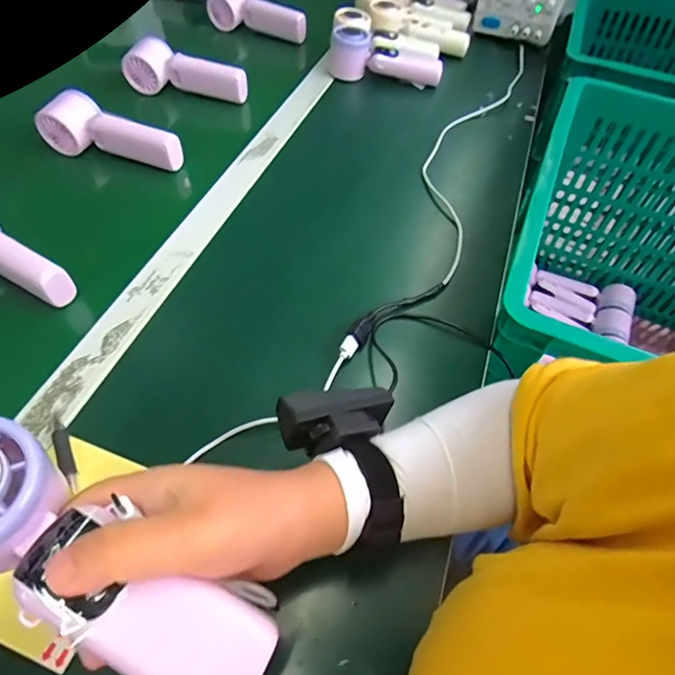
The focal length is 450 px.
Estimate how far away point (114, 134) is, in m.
0.510
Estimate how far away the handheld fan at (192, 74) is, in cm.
63.8
